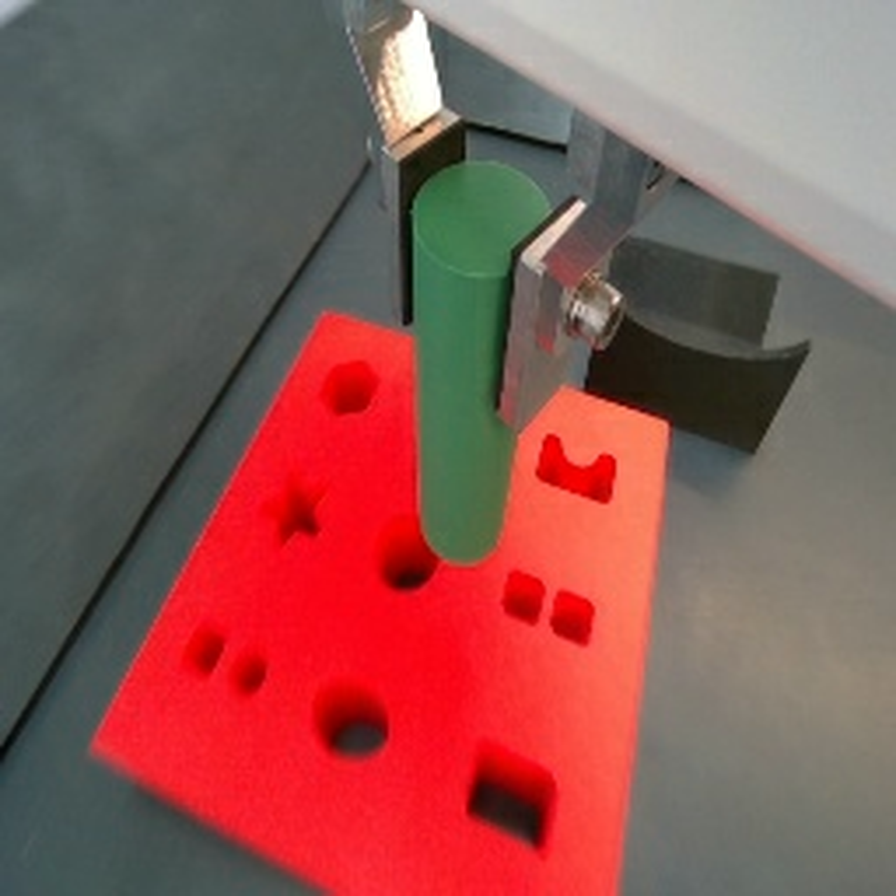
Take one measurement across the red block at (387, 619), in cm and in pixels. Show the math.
Physical span ≈ 22.7 cm
Edges: (191, 556), (637, 701)
Span in the image = √((637 − 191)² + (701 − 556)²) = 469 px
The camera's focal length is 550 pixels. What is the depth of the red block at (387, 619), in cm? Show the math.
Depth = focal length × physical span / span in the image = 550 × 22.7 / 469 = 26.6 cm
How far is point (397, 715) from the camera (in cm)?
24.6
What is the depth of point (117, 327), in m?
0.352
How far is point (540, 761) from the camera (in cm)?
23.6
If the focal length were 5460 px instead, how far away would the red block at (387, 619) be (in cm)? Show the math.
Depth = focal length × physical span / span in the image = 5460 × 22.7 / 469 = 264.3 cm
